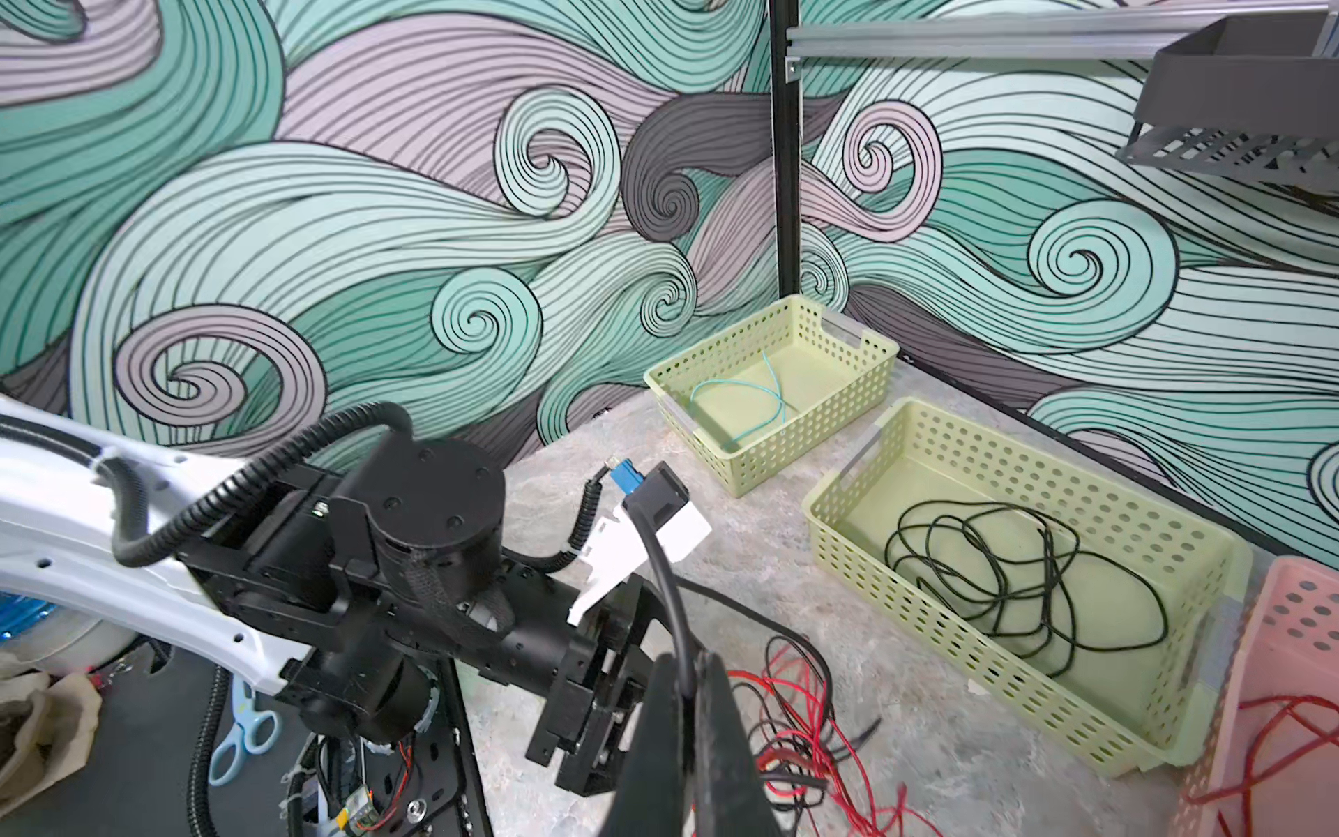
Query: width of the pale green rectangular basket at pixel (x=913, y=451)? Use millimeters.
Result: 218 millimeters
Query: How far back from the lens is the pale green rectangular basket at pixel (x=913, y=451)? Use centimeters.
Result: 58.3 centimeters
